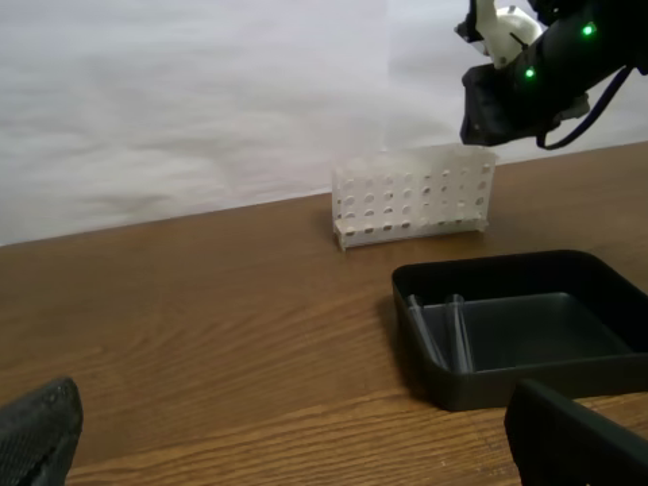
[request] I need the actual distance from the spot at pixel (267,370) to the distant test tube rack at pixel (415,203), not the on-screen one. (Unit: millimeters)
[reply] 260 mm
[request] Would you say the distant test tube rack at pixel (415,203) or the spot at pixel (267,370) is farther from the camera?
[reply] the distant test tube rack at pixel (415,203)
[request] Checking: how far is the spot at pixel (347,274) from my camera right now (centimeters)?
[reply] 46.9 cm
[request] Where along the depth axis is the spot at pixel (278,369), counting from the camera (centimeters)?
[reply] 35.2 cm
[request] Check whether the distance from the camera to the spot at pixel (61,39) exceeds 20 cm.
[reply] yes
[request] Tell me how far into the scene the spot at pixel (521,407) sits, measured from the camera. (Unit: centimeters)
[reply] 9.3 cm
